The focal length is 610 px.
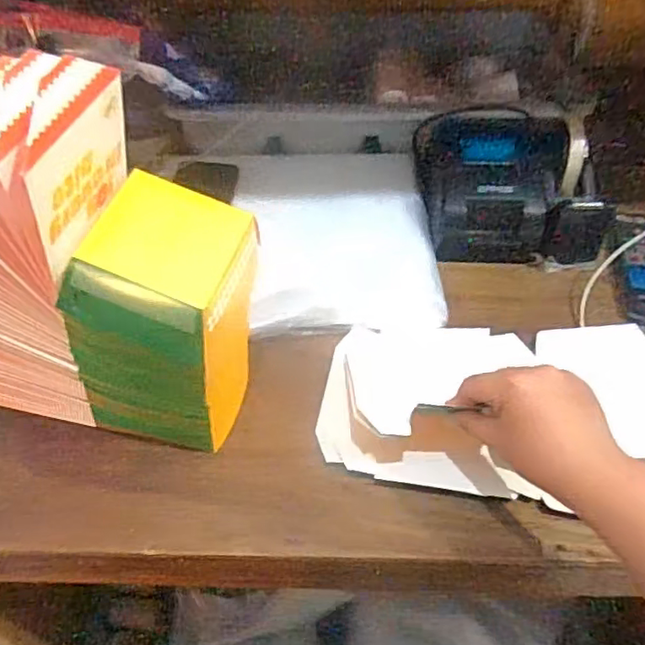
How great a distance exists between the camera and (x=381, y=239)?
0.68 m

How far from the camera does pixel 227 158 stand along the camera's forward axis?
0.76 metres

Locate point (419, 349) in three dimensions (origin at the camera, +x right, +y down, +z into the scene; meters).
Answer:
(0.090, 0.029, 0.589)

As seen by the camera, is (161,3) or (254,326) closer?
(254,326)

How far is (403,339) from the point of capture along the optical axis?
59.8 centimetres

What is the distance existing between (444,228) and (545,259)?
112 mm

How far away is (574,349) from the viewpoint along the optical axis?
1.952 ft

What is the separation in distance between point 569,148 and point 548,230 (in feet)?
0.28

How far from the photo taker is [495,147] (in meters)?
0.68

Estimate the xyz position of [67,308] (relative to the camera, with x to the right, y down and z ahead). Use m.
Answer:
(-0.170, -0.009, 0.394)

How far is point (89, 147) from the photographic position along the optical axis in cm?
37.6

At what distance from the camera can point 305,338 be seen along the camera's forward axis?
60.2cm

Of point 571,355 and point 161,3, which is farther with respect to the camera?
point 161,3

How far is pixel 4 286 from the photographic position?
407 mm

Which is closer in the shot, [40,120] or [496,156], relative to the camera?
[40,120]

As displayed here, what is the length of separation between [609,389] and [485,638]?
419mm

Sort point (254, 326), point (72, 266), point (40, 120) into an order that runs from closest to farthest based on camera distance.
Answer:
1. point (40, 120)
2. point (72, 266)
3. point (254, 326)

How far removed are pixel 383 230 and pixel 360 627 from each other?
53.1 centimetres

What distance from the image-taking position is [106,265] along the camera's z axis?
14.95 inches

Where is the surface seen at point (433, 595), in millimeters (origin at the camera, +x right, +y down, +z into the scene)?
(147, 366, 784)

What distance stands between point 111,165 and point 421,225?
1.210 ft

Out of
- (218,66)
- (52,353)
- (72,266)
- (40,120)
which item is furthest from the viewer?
(218,66)

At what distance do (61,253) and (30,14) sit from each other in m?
0.35
